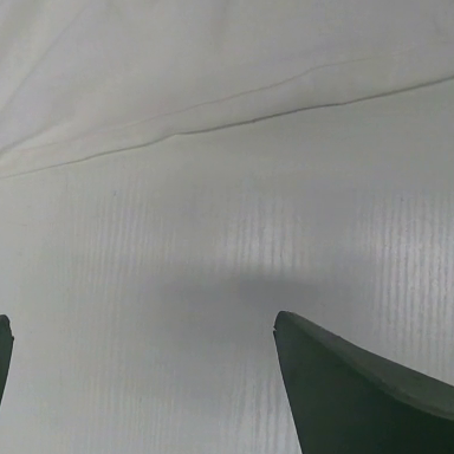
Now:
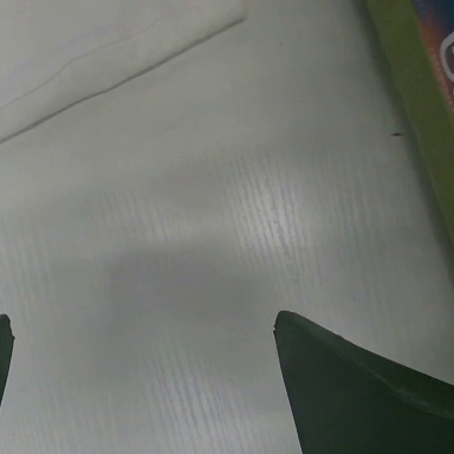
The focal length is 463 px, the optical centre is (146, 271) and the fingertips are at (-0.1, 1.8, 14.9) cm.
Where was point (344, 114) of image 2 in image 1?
out of view
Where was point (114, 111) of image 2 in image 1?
[342, 126]
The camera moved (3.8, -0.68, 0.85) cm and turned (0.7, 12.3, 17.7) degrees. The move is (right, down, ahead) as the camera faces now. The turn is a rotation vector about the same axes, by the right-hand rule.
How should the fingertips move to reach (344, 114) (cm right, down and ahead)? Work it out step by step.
Match in image 1: out of view, so can't triangulate
Estimated depth ≈ 22.2 cm
Right of the camera = (x - centre x) · depth / focal length = (344 - 146) · 22.2 / 463 = 9.5 cm
Down from the camera = (y - centre y) · depth / focal length = (114 - 271) · 22.2 / 463 = -7.5 cm
From the fingertips = (right, down, depth) - fingertips = (9.5, -7.5, 22.2) - (-0.1, 1.8, 14.9) = (9.6, -9.3, 7.3) cm
Would the fingertips close on that exact spot? no
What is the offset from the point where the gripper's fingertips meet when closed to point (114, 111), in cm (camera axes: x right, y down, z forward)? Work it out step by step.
Match in image 1: (342, 126)
Lens distortion: small
With the camera's turn undone = (342, 126) rotated by (-0.7, -12.3, -17.7) degrees = (186, 105)
Shift in x = 186 - 114 = 72 px
Pixels from centre = 186 - 146 = 40 px
Depth = (focal length · move right - pixels from centre · move ahead) / shift = (463 · 3.8 - 40 · 0.85) / 72 = (1759.4 - 34) / 72 = 1725.4 / 72 = 24.0 cm
Right of the camera = (x - centre x) · depth / focal length = (114 - 146) · 24.0 / 463 = -1.7 cm
Down from the camera = (y - centre y) · depth / focal length = (111 - 271) · 24.0 / 463 = -8.3 cm
From the fingertips = (right, down, depth) - fingertips = (-1.7, -8.3, 24.0) - (-0.1, 1.8, 14.9) = (-1.6, -10.1, 9.1) cm
Would the fingertips close on that exact spot? no
